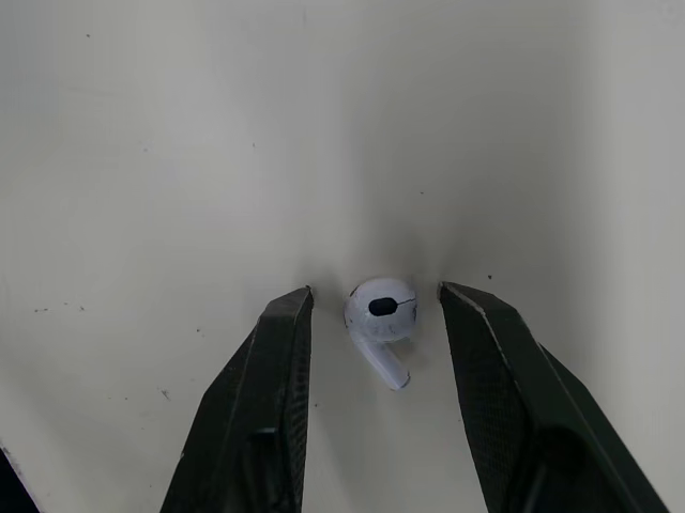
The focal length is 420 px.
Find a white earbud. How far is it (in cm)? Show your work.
Position in the image: (381, 305)
Endpoints: (374, 369), (384, 277)
Apparent span = sqrt((384 - 374)**2 + (369 - 277)**2) = 93 px
Real span ~ 2.3 cm
Distance from the camera = focal length * real span / apparent span = 420 * 2.3 / 93 = 10.4 cm
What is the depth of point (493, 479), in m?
0.069
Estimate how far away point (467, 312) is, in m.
0.082
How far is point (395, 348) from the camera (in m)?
0.104
